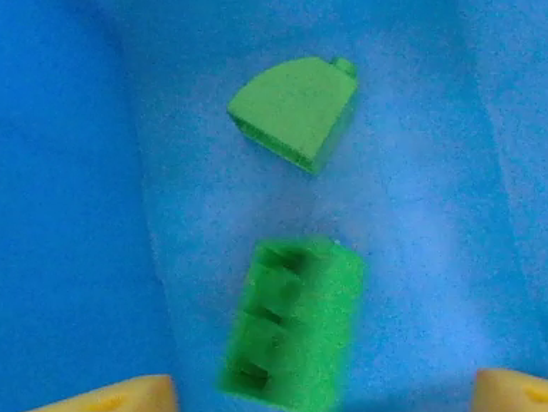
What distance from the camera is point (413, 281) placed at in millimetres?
191

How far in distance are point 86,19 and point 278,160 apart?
78mm

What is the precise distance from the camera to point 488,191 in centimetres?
18.8

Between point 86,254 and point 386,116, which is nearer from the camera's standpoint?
point 86,254

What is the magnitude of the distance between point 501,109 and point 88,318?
13.9 cm

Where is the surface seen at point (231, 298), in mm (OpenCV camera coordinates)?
(-15, 32, 197)

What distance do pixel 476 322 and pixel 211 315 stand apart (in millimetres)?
92

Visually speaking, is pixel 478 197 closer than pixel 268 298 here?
No

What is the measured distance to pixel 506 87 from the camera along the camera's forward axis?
0.556ft

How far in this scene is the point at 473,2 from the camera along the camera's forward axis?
181 mm

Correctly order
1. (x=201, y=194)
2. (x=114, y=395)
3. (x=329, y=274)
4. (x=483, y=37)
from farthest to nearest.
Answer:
1. (x=201, y=194)
2. (x=483, y=37)
3. (x=329, y=274)
4. (x=114, y=395)

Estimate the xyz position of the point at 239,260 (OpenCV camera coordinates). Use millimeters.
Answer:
(-12, 19, 198)

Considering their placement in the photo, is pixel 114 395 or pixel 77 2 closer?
pixel 114 395

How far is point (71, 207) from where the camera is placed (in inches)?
5.81

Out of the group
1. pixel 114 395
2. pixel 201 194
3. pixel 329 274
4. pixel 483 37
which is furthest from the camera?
pixel 201 194

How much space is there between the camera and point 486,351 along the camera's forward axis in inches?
7.32

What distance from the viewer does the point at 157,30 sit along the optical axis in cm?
20.5

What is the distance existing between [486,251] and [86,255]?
12.8cm

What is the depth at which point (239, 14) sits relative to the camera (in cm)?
20.2

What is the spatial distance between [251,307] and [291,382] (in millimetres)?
21

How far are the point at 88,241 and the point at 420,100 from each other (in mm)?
119

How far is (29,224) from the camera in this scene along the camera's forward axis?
4.95 inches

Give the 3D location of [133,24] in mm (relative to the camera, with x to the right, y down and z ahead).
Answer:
(-51, -66, 206)
